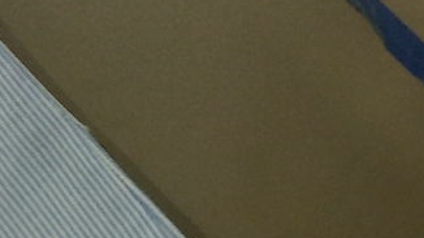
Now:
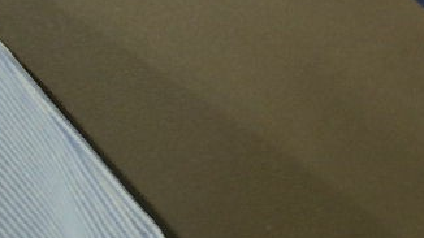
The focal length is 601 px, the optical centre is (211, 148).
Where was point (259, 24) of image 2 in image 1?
[299, 121]
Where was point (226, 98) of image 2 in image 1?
[263, 190]
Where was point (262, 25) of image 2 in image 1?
[302, 123]
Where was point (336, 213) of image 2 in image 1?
out of view
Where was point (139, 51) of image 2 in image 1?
[181, 136]
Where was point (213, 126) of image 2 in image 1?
[248, 216]
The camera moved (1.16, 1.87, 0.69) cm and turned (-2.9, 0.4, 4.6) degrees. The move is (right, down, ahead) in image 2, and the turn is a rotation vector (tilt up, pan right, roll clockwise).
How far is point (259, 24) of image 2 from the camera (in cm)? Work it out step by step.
Same point in image 1: (299, 121)
Lens distortion: small
Corrected for the turn = (299, 121) rotated by (2.9, -0.4, -4.6) degrees = (291, 84)
Disparity in y = 84 - 24 = 60 px
Pixels from centre = 84 - 148 = -64 px
Depth = (focal length * move down - pixels from centre * move ahead) / disparity = (601 * 1.87 - (-64) * 0.69) / 60 = (1123.87 - (-44.16)) / 60 = 1168.03 / 60 = 19.5 cm
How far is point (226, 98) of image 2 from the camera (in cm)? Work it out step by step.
Same point in image 1: (263, 190)
Lens distortion: small
Corrected for the turn = (263, 190) rotated by (2.9, -0.4, -4.6) degrees = (261, 155)
Disparity in y = 155 - 98 = 57 px
Pixels from centre = 155 - 148 = 7 px
Depth = (focal length * move down - pixels from centre * move ahead) / disparity = (601 * 1.87 - 7 * 0.69) / 57 = (1123.87 - 4.83) / 57 = 1119.04 / 57 = 19.6 cm
